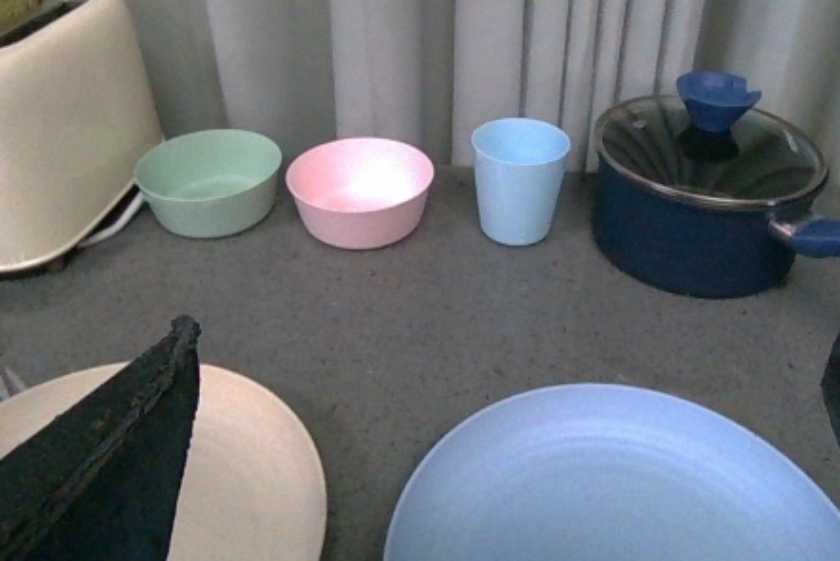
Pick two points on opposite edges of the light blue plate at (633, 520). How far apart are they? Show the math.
Physical size ≈ 21.5 cm
Edge pixels: (396, 507), (835, 507)
Size in the image = 835 - 396 = 439 px
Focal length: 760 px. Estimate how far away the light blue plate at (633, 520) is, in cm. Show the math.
Depth = focal length * physical size / size in the image = 760 * 21.5 / 439 = 37.2 cm
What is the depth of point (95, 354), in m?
0.49
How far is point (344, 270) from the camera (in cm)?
56.8
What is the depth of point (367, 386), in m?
0.47
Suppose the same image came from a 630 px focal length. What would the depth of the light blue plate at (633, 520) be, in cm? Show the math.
Depth = focal length * physical size / size in the image = 630 * 21.5 / 439 = 30.9 cm
